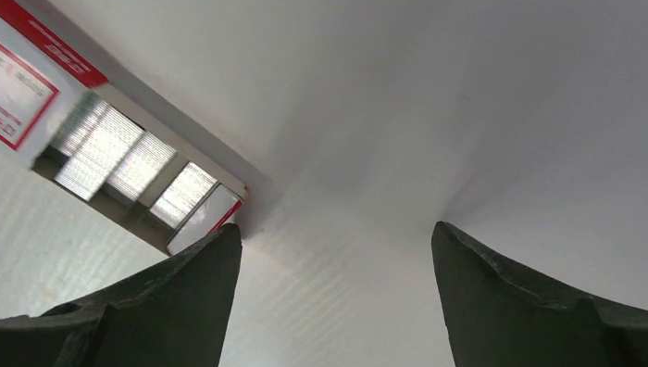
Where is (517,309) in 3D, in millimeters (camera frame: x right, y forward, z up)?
(39, 78, -25)

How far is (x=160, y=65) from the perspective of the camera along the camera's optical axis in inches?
4.97

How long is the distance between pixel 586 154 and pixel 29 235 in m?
0.21

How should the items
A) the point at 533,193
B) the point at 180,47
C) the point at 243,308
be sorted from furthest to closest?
the point at 243,308 → the point at 533,193 → the point at 180,47

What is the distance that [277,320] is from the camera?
0.17 meters

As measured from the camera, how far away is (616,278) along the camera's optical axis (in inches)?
6.34

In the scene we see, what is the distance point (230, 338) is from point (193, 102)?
10.5cm

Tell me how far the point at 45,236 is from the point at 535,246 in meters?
0.19

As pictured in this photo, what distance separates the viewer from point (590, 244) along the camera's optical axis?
154 millimetres

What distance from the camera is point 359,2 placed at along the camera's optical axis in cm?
11.7

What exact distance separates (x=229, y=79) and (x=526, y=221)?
12.0cm

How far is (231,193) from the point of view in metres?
0.14

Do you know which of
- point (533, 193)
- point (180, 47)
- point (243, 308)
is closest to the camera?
point (180, 47)

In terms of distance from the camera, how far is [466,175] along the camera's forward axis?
141 millimetres

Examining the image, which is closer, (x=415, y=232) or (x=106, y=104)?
(x=106, y=104)

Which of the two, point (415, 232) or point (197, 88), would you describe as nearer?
point (197, 88)

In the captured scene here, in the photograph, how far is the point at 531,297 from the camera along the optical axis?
0.08m

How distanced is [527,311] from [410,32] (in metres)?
0.09

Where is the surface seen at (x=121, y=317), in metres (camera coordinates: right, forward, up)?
(-0.034, 0.069, -0.023)

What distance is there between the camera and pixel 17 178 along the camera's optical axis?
144 mm

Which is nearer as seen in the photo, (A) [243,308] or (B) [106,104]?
(B) [106,104]

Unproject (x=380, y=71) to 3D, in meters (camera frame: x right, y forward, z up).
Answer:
(0.018, 0.126, 0.035)

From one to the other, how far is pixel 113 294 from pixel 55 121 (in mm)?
70
